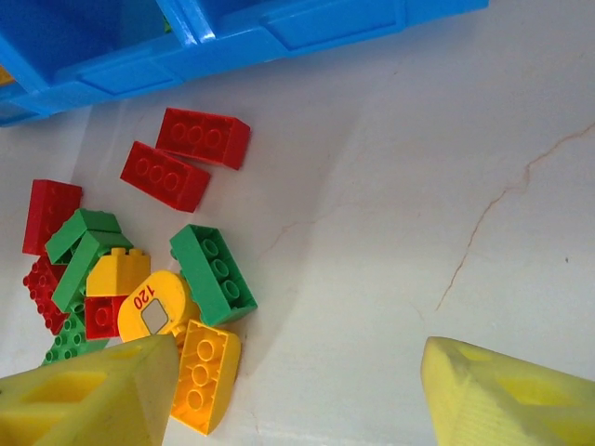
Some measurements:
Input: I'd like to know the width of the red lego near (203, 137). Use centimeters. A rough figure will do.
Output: I'd put it at 3 cm.
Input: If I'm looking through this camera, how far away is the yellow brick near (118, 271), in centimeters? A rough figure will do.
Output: Maybe 26 cm.
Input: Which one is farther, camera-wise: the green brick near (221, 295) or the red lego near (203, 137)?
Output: The red lego is more distant.
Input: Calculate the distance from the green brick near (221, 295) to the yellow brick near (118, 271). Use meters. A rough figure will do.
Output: Just about 0.09 m.
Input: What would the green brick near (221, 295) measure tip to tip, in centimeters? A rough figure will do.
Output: 7 cm or so.
